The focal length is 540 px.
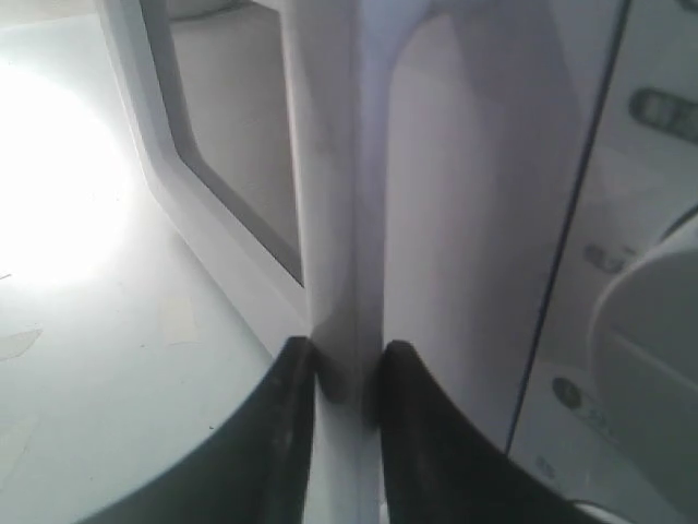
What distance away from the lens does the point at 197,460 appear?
7.1 centimetres

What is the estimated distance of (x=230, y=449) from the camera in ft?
0.244

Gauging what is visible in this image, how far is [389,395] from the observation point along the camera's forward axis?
9.8cm

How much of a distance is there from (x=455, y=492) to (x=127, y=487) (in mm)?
196

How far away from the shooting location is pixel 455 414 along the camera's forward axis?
0.285 feet

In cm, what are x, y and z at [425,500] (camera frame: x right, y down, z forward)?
(0.9, 3.1, 6.5)

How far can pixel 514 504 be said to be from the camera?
63 mm

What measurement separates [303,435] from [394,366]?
21 millimetres

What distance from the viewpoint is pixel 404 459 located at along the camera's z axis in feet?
0.268

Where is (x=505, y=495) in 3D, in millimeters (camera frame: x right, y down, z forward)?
(19, 31, 66)

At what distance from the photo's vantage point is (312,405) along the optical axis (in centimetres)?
10.3

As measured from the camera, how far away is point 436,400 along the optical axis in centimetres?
9.1

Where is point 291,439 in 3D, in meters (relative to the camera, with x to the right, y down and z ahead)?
(-0.008, 0.030, 0.080)

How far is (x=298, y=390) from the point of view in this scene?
0.093 m

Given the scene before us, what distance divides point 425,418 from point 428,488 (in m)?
0.018
